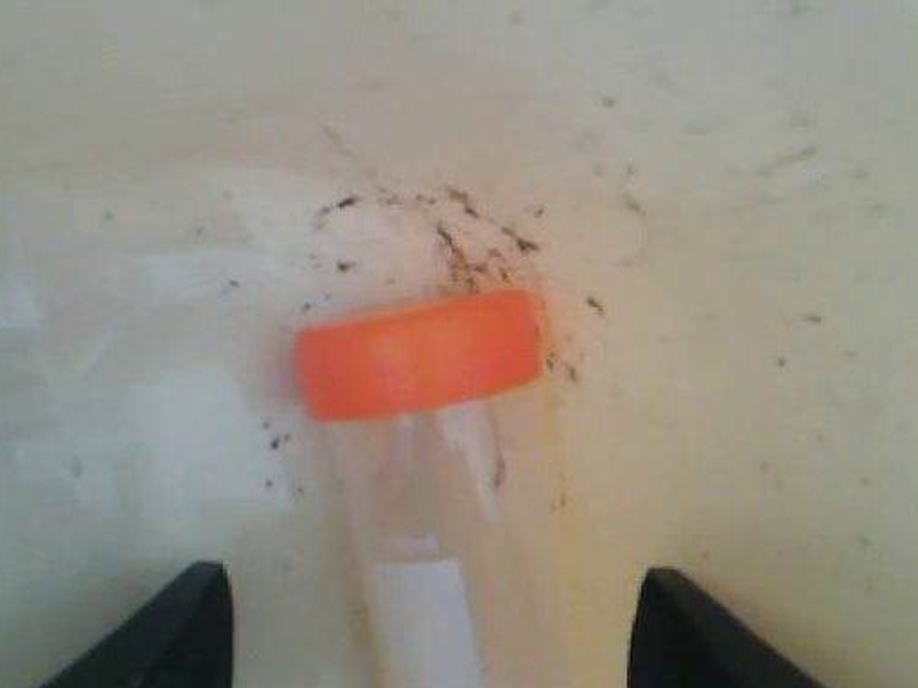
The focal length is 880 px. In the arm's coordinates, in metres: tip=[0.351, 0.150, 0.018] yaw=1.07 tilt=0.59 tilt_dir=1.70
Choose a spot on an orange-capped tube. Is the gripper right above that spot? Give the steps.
Orange-capped tube: at (421, 539)
Going straight down, the gripper lands at: (379, 596)
Offset right in the picture: about 0.006 m
Offset up in the picture: about 0.009 m
Picture right, in the arm's axes = (cos(yaw), sin(yaw)) = (cos(1.07), sin(1.07)) = (0.480, 0.877)
Picture up, in the arm's axes = (-sin(yaw), cos(yaw)) = (-0.877, 0.480)
Move = offset right * picture right + offset up * picture up = 0.006 * (0.480, 0.877) + 0.009 * (-0.877, 0.480) = (-0.005, 0.010) m
Goal = tip + move = (0.351, 0.150) + (-0.005, 0.010) = (0.346, 0.160) m
Length of the move = sqrt((-0.005)^2 + 0.010^2) = 0.011 m
Lined up (within 0.02 m)? 0.011 < 0.02, so yes
